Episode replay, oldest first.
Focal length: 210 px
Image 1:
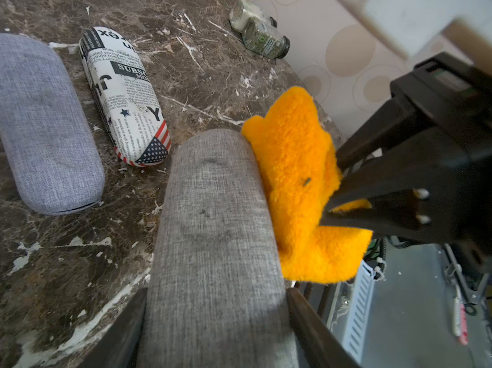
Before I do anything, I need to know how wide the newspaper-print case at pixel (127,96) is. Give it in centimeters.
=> 6.3 cm
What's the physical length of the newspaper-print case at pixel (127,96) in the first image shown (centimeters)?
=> 16.0 cm
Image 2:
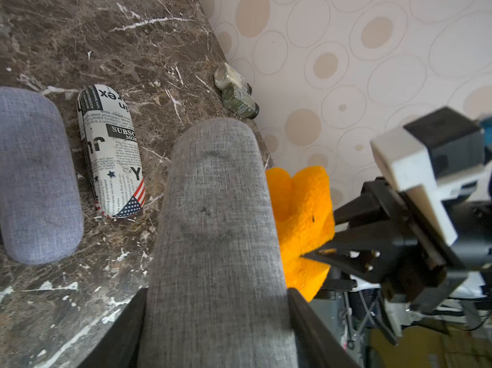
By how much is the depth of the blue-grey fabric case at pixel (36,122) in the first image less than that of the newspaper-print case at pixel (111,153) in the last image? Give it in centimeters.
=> 8.2 cm
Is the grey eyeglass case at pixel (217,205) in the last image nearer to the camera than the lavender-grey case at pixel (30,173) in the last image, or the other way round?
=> the grey eyeglass case
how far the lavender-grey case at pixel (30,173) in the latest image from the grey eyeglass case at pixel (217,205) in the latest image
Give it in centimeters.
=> 18.7 cm
